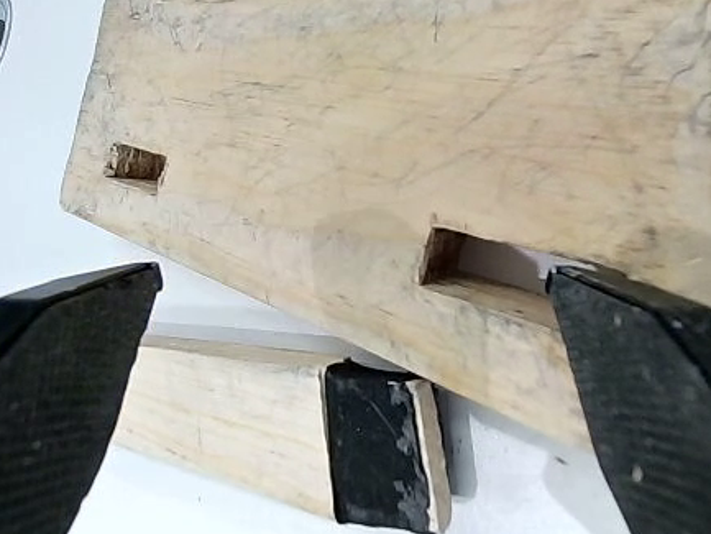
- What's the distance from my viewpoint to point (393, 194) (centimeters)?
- About 11.8 cm
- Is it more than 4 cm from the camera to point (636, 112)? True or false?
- True
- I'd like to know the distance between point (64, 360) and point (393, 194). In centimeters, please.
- About 7.4 cm
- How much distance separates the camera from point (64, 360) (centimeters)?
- About 7.2 cm
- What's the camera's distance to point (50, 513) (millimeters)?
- About 70 mm
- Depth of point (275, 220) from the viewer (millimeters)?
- About 139 mm
